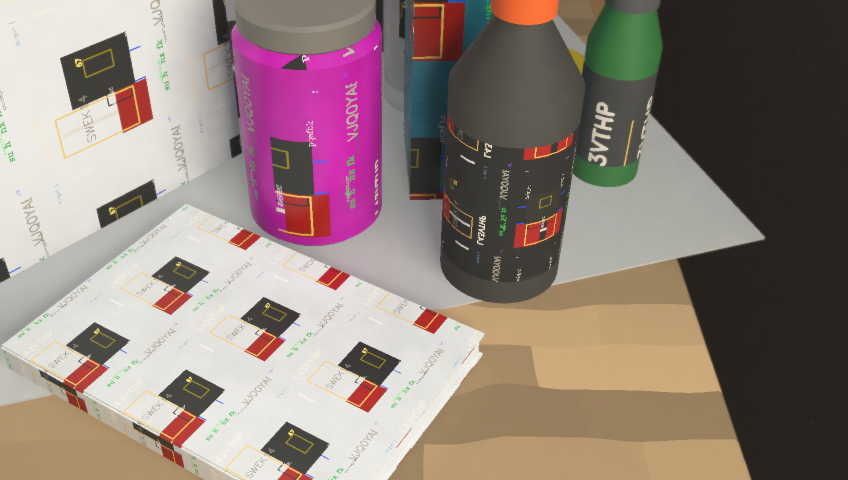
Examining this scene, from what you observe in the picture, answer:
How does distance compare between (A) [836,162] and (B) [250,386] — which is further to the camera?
(A) [836,162]

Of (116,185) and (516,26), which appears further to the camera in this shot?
(116,185)

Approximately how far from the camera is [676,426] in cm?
45.5

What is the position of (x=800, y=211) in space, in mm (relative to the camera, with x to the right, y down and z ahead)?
(358, -27, 934)

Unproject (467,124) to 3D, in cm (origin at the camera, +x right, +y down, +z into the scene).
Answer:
(2.0, -5.3, 45.4)

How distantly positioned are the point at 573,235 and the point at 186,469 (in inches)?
9.87

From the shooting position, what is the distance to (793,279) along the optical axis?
94.9 centimetres

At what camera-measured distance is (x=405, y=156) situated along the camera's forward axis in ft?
2.009

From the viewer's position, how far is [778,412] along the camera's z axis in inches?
38.76

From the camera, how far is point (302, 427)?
42.8 centimetres

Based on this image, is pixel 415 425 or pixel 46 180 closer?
pixel 415 425

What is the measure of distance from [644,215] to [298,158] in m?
0.208

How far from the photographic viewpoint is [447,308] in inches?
20.12

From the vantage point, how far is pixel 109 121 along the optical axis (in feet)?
1.708

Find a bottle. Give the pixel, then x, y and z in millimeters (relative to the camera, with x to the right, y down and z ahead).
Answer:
[509,154], at (39, -39, 452)

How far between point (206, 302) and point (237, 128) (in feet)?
0.486

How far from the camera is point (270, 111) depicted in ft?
1.591

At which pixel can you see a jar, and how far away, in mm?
[310, 116], 483 mm

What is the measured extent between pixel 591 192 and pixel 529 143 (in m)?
0.150
